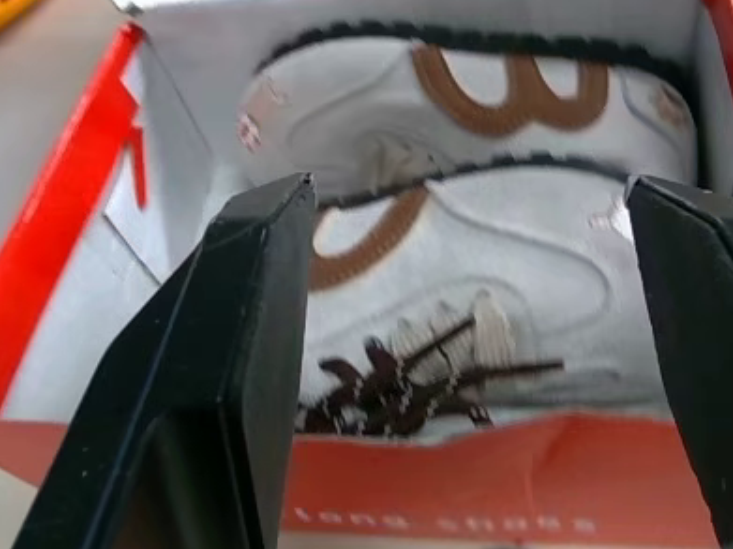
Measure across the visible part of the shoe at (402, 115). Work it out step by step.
Actual size: about 14.4 cm
Endpoints: (238, 122), (686, 103)
Size in pixels = sqrt((686 - 238)^2 + (122 - 103)^2) = 448 px
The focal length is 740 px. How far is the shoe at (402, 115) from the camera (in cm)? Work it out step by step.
Depth = focal length * actual size / size in pixels = 740 * 14.4 / 448 = 23.8 cm
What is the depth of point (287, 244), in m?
0.082
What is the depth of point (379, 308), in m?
0.188
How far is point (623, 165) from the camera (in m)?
0.211
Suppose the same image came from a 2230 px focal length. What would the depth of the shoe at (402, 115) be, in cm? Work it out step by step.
Depth = focal length * actual size / size in pixels = 2230 * 14.4 / 448 = 71.7 cm
